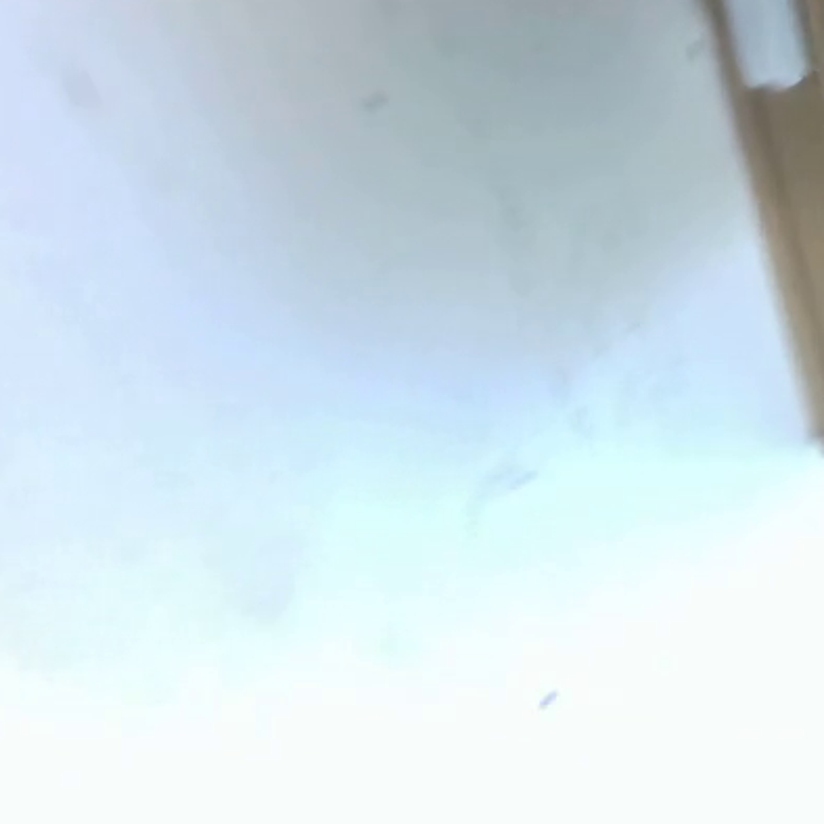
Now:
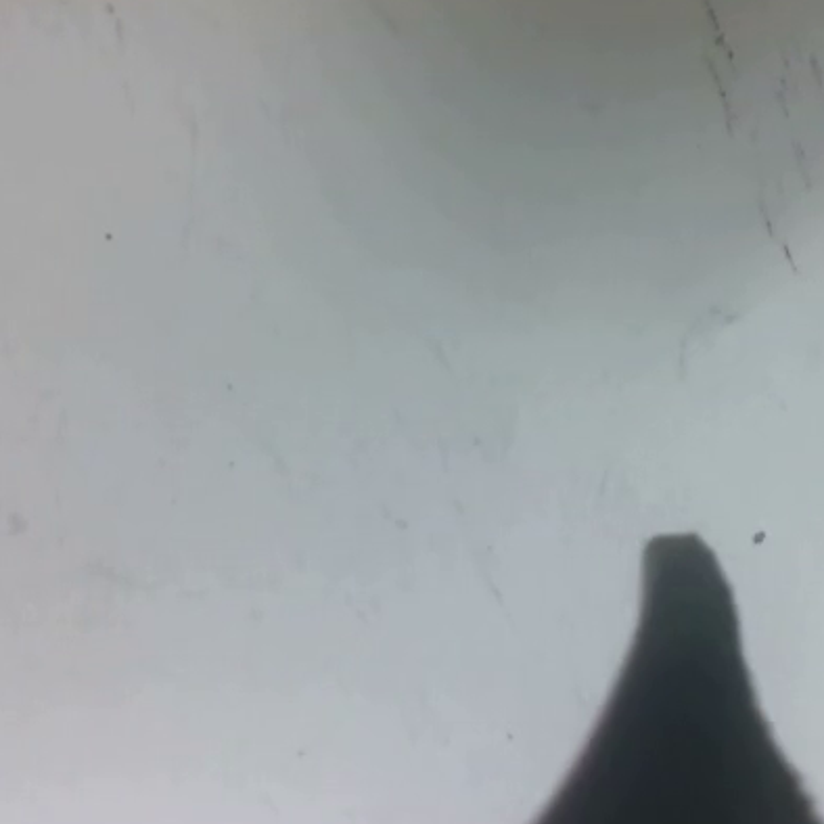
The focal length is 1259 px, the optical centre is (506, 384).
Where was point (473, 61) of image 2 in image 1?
[280, 218]
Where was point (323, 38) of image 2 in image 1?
[117, 189]
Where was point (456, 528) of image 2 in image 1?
[232, 704]
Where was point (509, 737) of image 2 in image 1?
out of view
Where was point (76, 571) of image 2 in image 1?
out of view
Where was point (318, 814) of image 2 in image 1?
out of view
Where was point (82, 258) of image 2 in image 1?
out of view
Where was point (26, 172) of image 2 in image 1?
out of view
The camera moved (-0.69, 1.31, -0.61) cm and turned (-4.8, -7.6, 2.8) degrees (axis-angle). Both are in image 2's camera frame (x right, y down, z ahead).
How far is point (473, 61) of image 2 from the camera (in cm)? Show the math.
In image 1: (280, 218)
Lens distortion: small
With the camera's turn undone = (280, 218) rotated by (4.8, 7.6, -2.8) degrees = (437, 120)
Shift in y = 120 - 61 = 59 px
Pixels from centre = 120 - 384 = -264 px
Depth = (focal length * move down - pixels from centre * move ahead) / shift = (1259 * 1.31 - (-264) * (-0.61)) / 59 = (1649.29 - 161.04) / 59 = 1488.25 / 59 = 25.2 cm
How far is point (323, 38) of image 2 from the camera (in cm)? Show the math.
In image 1: (117, 189)
Lens distortion: small
With the camera's turn undone = (117, 189) rotated by (4.8, 7.6, -2.8) degrees = (278, 102)
Shift in y = 102 - 38 = 64 px
Pixels from centre = 102 - 384 = -282 px
Depth = (focal length * move down - pixels from centre * move ahead) / shift = (1259 * 1.31 - (-282) * (-0.61)) / 64 = (1649.29 - 172.02) / 64 = 1477.27 / 64 = 23.1 cm
